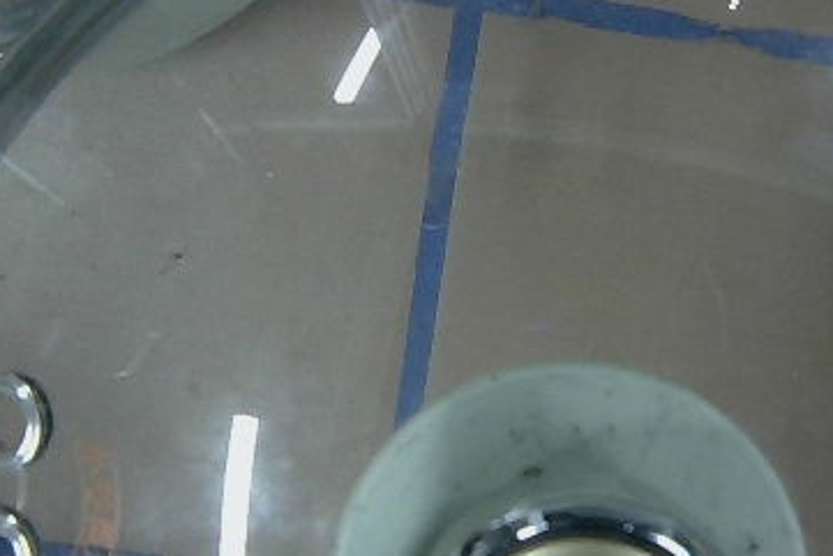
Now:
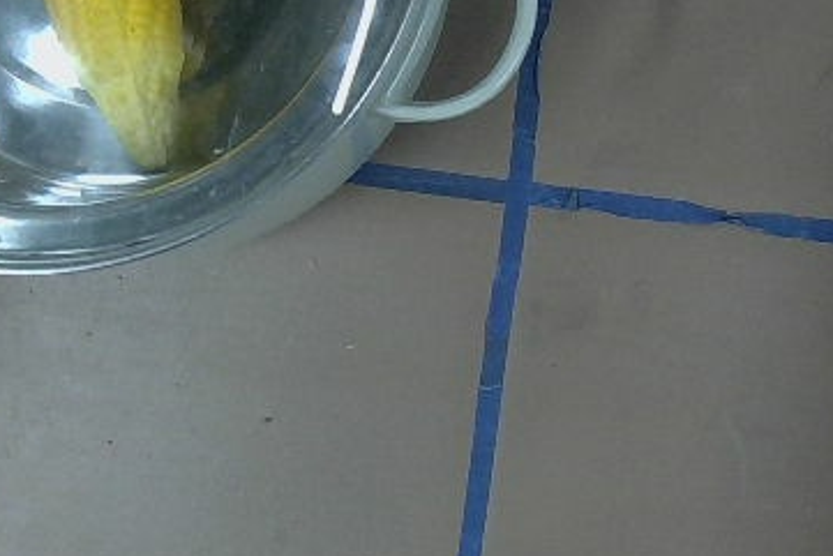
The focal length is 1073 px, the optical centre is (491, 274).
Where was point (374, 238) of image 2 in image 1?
[300, 46]
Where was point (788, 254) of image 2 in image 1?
[790, 79]
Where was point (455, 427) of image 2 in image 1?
[394, 271]
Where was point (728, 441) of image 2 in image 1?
[707, 296]
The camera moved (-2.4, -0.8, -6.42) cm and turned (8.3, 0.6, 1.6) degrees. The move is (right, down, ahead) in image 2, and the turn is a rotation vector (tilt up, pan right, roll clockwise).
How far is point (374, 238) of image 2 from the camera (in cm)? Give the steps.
Same point in image 1: (300, 46)
Lens distortion: small
Without the rotation = (300, 46) rotated by (-8.3, -0.6, -1.6) degrees = (288, 210)
Shift in x = 288 - 374 = -86 px
Pixels from centre = 288 - 491 = -203 px
Depth = (focal length * move right - pixels from centre * move ahead) / shift = (1073 * (-2.4) - (-203) * (-6.42)) / (-86) = (-2575.2 - 1303.26) / (-86) = -3878.46 / (-86) = 45.1 cm
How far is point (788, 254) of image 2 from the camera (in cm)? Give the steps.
Same point in image 1: (790, 79)
Lens distortion: small
Without the rotation = (790, 79) rotated by (-8.3, -0.6, -1.6) degrees = (770, 229)
Shift in y = 229 - 254 = -25 px
Pixels from centre = 229 - 274 = -45 px
Depth = (focal length * move down - pixels from centre * move ahead) / shift = (1073 * (-0.8) - (-45) * (-6.42)) / (-25) = (-858.4 - 288.9) / (-25) = -1147.3 / (-25) = 45.9 cm
